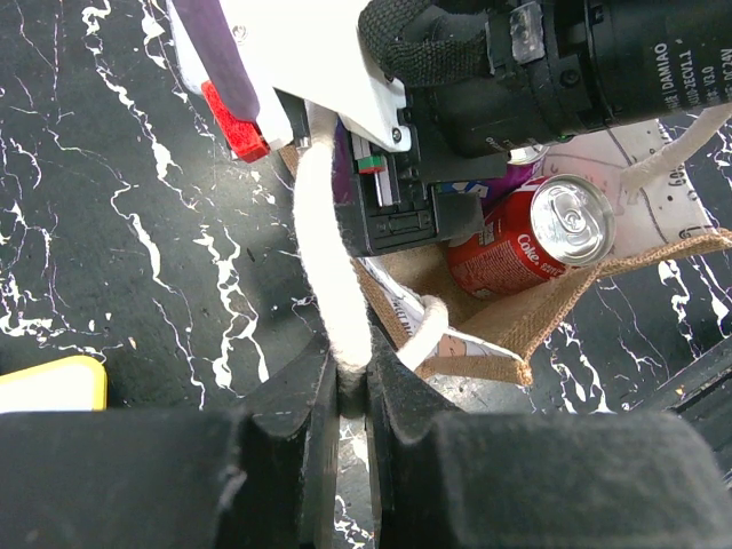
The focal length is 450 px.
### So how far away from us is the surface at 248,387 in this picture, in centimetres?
31.0 centimetres

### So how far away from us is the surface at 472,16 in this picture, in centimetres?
14.6 centimetres

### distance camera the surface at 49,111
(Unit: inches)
12.5 inches

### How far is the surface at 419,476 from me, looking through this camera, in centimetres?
4.5 centimetres

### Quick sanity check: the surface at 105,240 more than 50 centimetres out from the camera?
no

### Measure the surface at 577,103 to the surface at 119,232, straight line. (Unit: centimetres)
29.4 centimetres

